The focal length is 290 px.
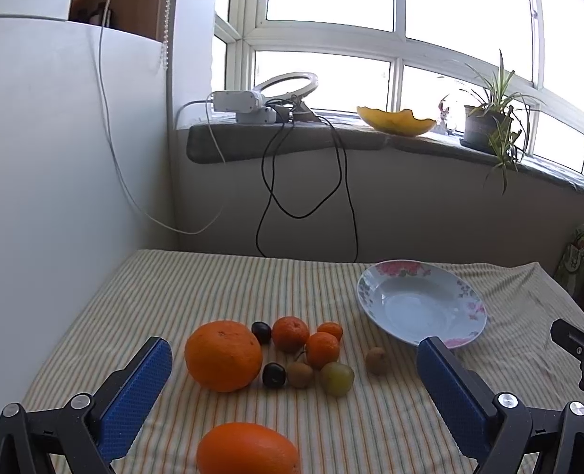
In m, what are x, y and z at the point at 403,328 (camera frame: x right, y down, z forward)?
(0.136, 0.110, 0.323)

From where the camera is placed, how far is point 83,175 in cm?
31.9

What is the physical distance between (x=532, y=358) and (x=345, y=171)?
48.5 cm

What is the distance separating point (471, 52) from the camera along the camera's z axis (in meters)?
1.072

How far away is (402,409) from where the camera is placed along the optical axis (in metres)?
0.224

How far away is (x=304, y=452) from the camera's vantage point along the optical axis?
190mm

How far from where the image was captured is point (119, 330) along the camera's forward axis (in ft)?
0.985

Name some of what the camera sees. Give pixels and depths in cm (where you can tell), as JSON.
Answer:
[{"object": "green grape", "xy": [337, 378], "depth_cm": 23.9}, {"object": "white board", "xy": [17, 177]}, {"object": "oval orange", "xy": [248, 461], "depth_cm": 13.5}, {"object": "empty floral plate", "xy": [421, 302], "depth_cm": 36.6}, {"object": "striped tablecloth", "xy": [348, 461], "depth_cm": 18.1}]

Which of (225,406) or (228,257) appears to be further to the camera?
(228,257)

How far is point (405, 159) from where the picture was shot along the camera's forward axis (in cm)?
58.0

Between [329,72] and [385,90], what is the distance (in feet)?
0.914

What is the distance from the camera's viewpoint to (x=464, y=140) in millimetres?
653

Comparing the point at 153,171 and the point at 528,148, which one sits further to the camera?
the point at 528,148

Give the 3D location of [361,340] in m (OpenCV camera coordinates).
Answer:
(0.080, 0.119, 0.315)

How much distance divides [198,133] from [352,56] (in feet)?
3.120

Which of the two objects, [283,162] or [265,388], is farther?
[283,162]

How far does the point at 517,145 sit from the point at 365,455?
613mm

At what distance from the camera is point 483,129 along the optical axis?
56.8 centimetres
